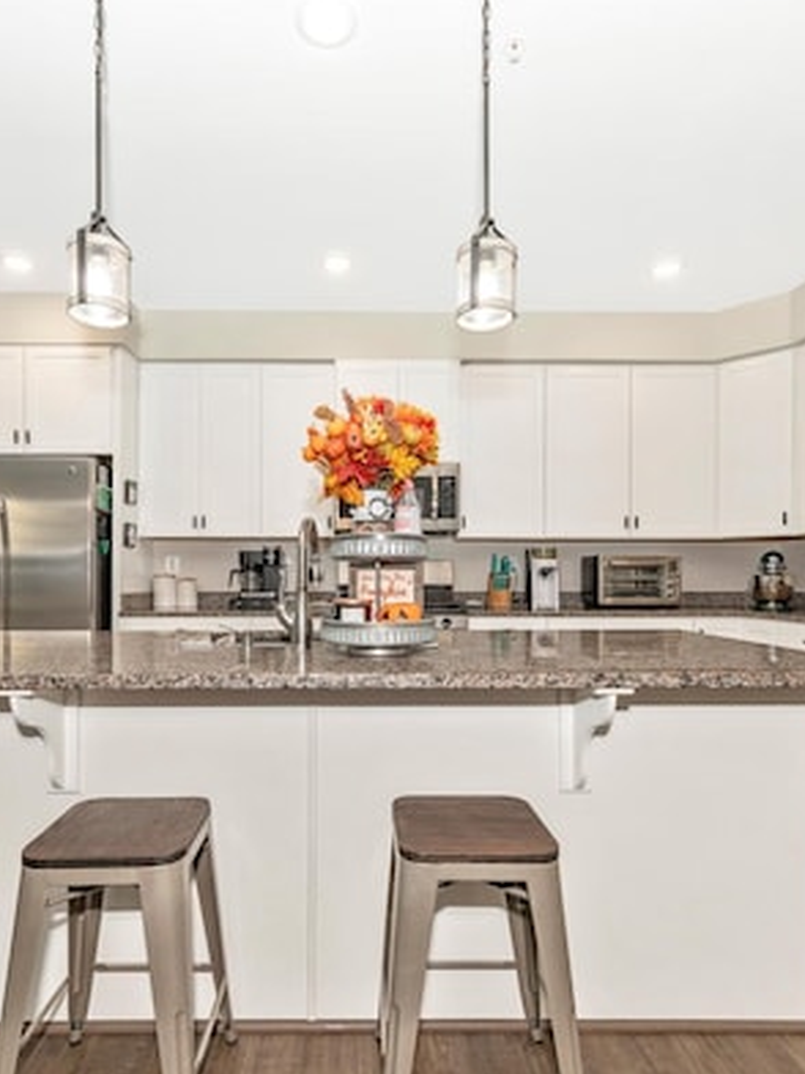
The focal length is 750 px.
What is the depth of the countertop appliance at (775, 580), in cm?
446.9
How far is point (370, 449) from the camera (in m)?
1.766
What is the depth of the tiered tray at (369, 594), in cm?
178.2
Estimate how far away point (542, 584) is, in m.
4.465
